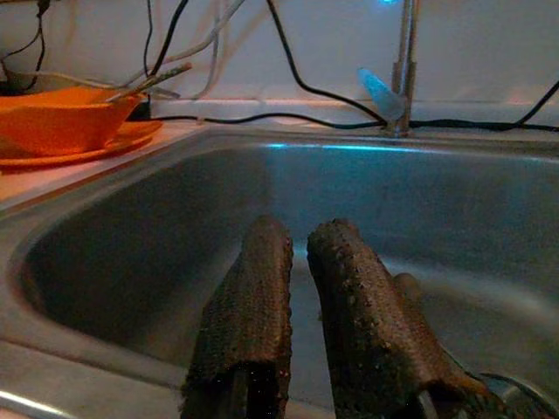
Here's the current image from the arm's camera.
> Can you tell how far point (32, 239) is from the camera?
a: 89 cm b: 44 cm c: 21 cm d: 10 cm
c: 21 cm
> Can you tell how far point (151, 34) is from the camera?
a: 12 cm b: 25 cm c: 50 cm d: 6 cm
c: 50 cm
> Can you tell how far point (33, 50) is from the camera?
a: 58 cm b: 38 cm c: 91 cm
a: 58 cm
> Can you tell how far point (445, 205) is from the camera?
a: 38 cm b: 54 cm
a: 38 cm
